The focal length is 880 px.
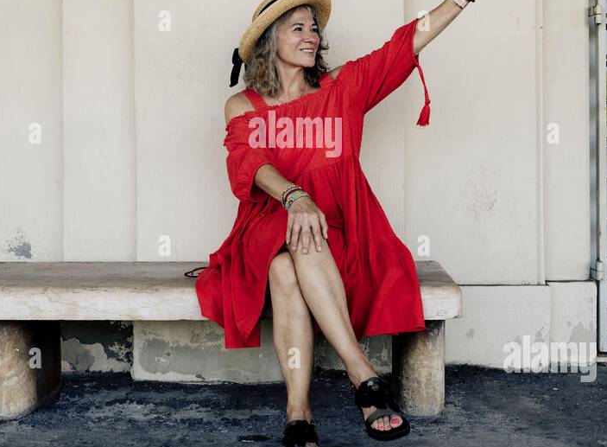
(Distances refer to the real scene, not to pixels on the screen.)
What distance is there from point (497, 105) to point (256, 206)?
1.47 m

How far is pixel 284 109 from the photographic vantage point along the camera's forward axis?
12.0 feet

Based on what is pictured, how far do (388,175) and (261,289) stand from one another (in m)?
1.12

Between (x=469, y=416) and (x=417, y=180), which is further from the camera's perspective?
(x=417, y=180)

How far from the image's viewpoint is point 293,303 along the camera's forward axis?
3.30 metres

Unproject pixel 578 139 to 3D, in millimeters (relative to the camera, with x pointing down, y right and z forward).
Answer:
(-431, 1414, 4500)

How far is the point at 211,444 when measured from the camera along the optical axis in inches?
133

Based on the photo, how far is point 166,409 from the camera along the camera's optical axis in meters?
3.84

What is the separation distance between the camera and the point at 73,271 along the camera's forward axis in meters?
3.94

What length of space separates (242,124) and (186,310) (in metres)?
0.79

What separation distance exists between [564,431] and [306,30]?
6.33 ft

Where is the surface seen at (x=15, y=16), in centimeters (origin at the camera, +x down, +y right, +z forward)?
(-104, -145, 435)

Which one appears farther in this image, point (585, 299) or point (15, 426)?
point (585, 299)

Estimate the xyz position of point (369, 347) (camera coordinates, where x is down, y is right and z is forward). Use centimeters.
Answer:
(59, 32, 427)

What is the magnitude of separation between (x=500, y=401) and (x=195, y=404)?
134 cm

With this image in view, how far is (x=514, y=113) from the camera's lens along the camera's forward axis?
4.37m

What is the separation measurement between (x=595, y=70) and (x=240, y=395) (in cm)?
241

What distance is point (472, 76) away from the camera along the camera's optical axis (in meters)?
4.35

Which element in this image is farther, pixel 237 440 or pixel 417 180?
pixel 417 180

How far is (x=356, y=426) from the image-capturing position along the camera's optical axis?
11.8 feet

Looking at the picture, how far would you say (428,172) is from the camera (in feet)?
14.4
